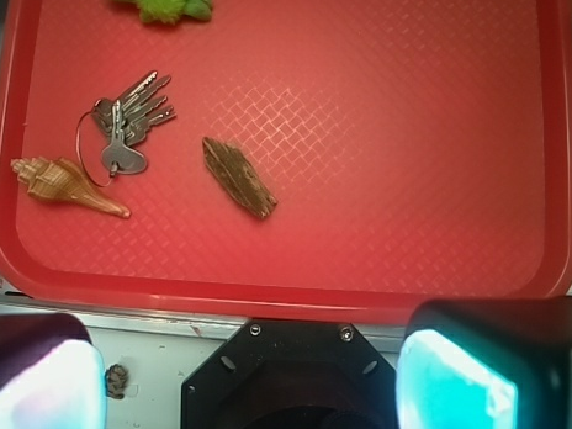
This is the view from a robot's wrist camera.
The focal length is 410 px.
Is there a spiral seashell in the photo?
Yes, a spiral seashell is visible on the left side.
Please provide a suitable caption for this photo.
A robot gripper's view of a red tray holding a shell, a set of keys, a brown piece resembling wood or bark, and a fuzzy green object.
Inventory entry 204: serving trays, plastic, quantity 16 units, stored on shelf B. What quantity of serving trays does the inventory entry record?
16 units.
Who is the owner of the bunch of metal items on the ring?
The photo cannot show that.
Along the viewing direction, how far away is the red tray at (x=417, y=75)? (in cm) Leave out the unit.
30.1
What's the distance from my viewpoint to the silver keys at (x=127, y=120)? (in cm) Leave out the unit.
27.8
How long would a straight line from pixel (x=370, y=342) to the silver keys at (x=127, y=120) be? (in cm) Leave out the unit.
23.0
